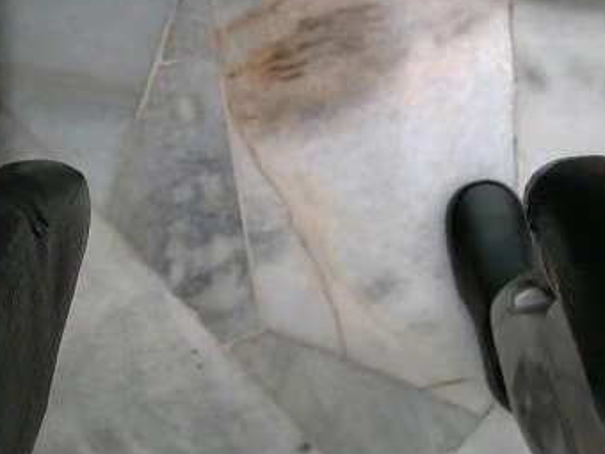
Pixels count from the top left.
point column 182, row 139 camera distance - 64.9 cm
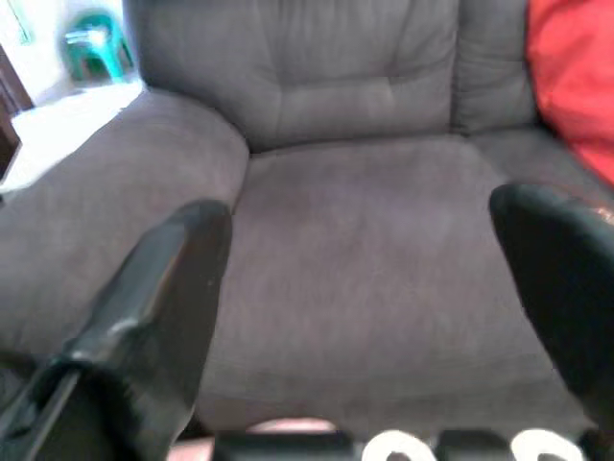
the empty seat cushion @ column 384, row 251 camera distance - 53.1 cm
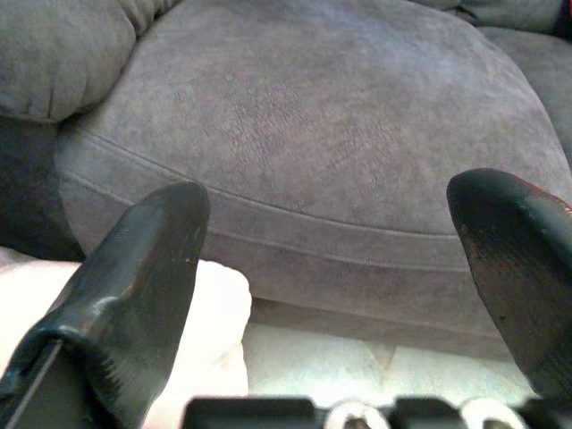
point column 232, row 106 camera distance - 32.2 cm
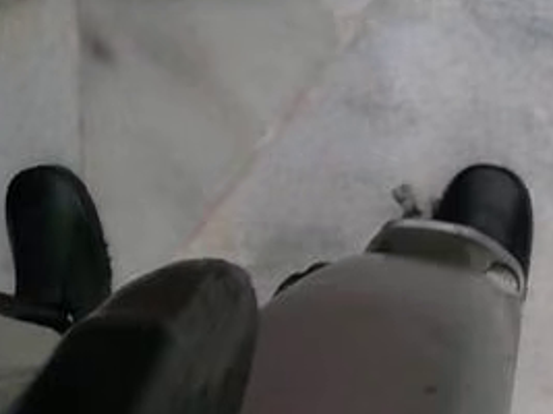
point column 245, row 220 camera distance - 64.1 cm
